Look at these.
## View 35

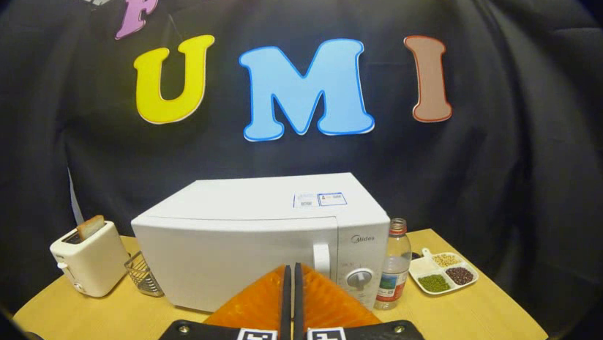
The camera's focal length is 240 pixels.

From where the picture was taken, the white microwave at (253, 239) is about 30.3 cm away.
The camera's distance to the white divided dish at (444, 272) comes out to 43.3 cm.
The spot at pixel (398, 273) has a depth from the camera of 33.9 cm.
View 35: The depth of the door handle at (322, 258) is 29.6 cm.
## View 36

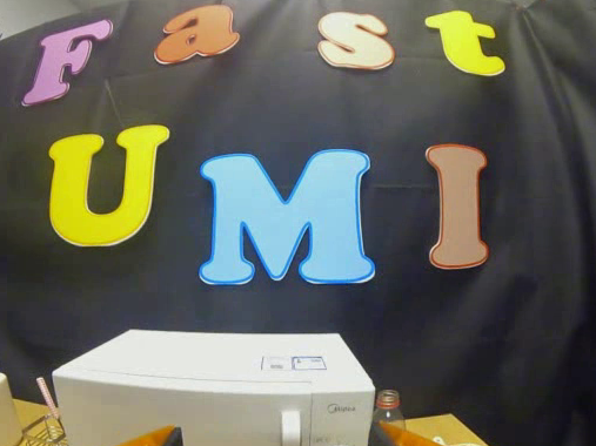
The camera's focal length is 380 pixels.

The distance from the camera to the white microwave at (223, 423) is 37.0 cm.
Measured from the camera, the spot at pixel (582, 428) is 55.3 cm away.
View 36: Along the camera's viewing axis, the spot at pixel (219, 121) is 82.4 cm out.
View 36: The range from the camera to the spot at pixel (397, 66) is 83.8 cm.
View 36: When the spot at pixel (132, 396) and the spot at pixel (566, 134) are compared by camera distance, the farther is the spot at pixel (566, 134).
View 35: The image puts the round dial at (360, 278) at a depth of 31.4 cm.
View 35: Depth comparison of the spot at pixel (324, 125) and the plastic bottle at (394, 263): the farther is the spot at pixel (324, 125).
